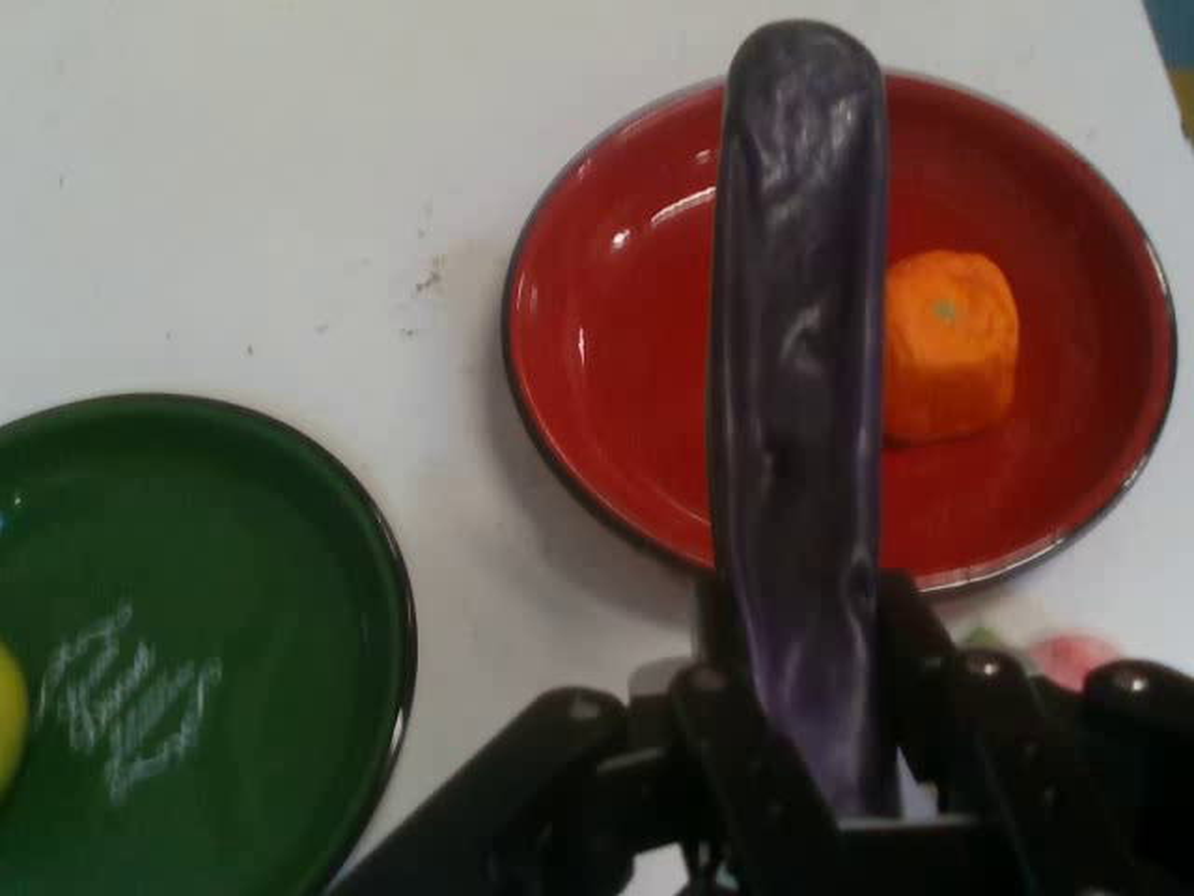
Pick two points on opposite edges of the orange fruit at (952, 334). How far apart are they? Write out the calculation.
True size: about 6.7 cm
Edge pixels: (952, 251), (952, 439)
Size in pixels = 439 - 251 = 188 px
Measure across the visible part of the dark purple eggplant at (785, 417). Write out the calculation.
True size: about 2.8 cm
Edge pixels: (707, 418), (880, 416)
Size in pixels = sqrt((880 - 707)^2 + (418 - 416)^2) = 173 px
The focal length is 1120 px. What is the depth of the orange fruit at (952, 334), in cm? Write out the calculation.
Depth = focal length * true size / size in pixels = 1120 * 6.7 / 188 = 39.9 cm
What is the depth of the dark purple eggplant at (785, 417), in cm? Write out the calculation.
Depth = focal length * true size / size in pixels = 1120 * 2.8 / 173 = 18.1 cm
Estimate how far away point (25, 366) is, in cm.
46.6
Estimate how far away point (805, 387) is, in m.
0.182
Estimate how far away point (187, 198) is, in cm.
50.6
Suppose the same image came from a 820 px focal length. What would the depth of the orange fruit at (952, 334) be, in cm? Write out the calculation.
Depth = focal length * true size / size in pixels = 820 * 6.7 / 188 = 29.2 cm
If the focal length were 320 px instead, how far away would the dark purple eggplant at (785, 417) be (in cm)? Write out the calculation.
Depth = focal length * true size / size in pixels = 320 * 2.8 / 173 = 5.2 cm
